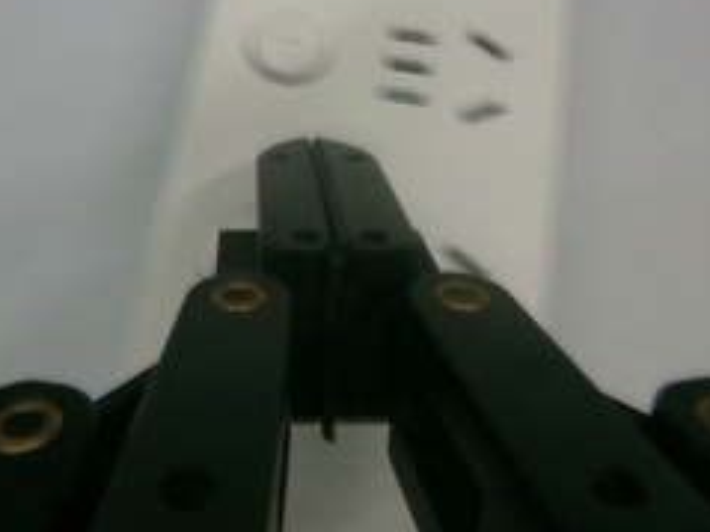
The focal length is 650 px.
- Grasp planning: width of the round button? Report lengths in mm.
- approx. 17 millimetres
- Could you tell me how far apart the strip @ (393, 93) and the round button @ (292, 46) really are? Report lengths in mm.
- approx. 24 millimetres
